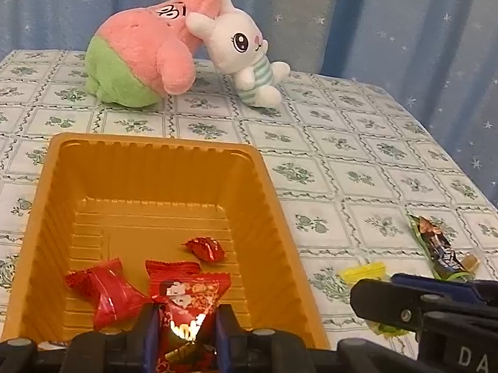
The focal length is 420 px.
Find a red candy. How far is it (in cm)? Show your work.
Position in the image: (205, 248)
Opposite edges: (193, 239), (223, 260)
Span in the image = sqrt((223 - 193)^2 + (260 - 239)^2) = 37 px
True span ≈ 3.5 cm
Depth = focal length * true span / span in the image = 420 * 3.5 / 37 = 39.7 cm
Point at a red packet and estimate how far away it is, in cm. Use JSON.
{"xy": [102, 283], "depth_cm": 31.9}
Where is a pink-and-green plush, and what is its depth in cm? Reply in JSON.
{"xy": [139, 56], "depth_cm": 52.9}
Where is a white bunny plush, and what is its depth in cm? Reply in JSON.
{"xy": [236, 46], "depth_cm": 57.1}
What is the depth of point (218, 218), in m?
0.44
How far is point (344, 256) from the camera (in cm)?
42.6
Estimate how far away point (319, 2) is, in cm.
72.7
